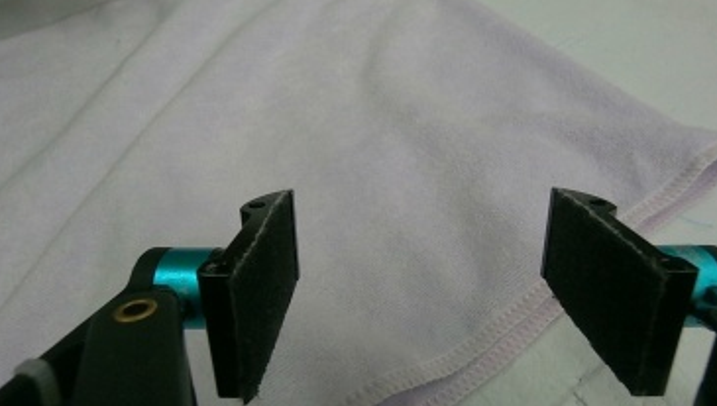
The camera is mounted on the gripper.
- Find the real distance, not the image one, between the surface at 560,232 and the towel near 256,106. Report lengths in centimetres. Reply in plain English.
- Approximately 17.9 cm.
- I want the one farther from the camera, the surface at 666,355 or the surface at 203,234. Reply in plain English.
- The surface at 203,234 is farther.
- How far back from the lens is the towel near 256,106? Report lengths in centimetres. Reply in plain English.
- I'd estimate 23.0 cm.
